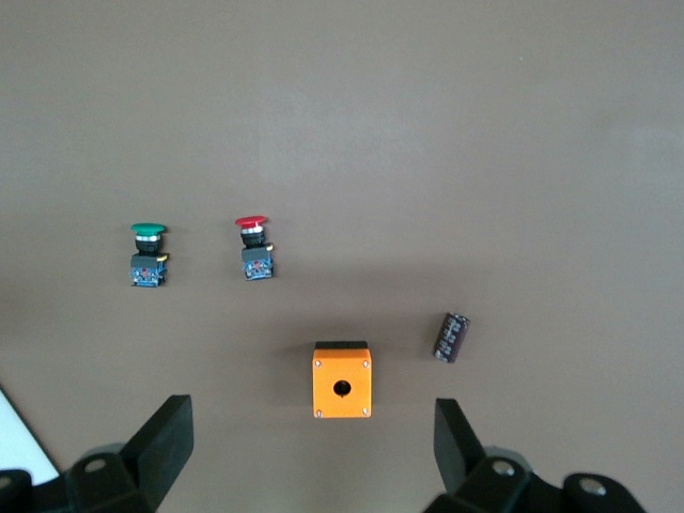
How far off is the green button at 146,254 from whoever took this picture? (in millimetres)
518 millimeters
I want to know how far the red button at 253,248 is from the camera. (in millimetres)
516 millimeters
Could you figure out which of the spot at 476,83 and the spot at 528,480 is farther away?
The spot at 476,83
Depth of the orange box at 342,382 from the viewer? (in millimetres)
522 millimeters
